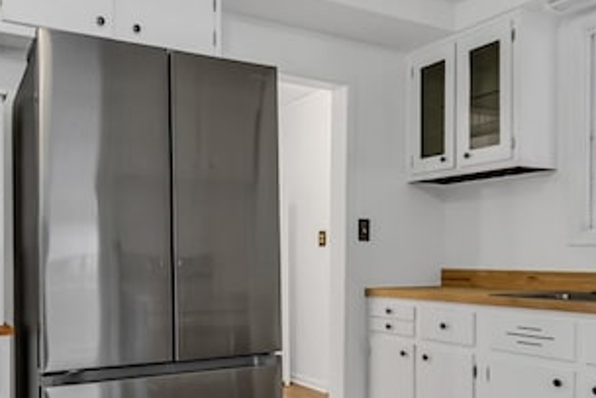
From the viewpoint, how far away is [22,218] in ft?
7.18

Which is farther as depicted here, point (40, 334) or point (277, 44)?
point (277, 44)

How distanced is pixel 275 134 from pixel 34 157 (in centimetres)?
91

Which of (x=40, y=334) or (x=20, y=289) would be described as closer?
(x=40, y=334)

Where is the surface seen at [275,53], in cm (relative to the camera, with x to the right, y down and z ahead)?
(-15, -80, 345)

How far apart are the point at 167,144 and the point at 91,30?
0.72 m

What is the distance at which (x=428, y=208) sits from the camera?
4045mm

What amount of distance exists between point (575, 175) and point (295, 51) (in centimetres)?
166

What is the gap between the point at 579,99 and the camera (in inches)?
138

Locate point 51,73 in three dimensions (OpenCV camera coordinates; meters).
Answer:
(-0.81, -0.41, 1.89)

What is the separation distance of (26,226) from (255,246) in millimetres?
859

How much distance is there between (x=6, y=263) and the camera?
2376 millimetres

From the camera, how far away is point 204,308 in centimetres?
209

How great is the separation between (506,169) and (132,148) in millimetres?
2279

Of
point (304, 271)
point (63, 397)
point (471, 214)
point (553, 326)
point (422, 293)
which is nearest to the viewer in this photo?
point (63, 397)

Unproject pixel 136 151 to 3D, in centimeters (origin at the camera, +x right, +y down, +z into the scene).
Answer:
(-56, -16, 201)

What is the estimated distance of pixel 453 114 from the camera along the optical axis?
369 cm

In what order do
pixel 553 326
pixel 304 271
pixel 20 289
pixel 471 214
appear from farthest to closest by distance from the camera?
pixel 304 271
pixel 471 214
pixel 553 326
pixel 20 289

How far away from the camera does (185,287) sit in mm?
2055

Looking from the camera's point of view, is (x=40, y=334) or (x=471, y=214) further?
(x=471, y=214)

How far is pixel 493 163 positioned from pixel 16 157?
246 centimetres

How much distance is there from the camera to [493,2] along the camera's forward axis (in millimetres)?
3603

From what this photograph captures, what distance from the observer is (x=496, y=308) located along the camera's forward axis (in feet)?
9.78
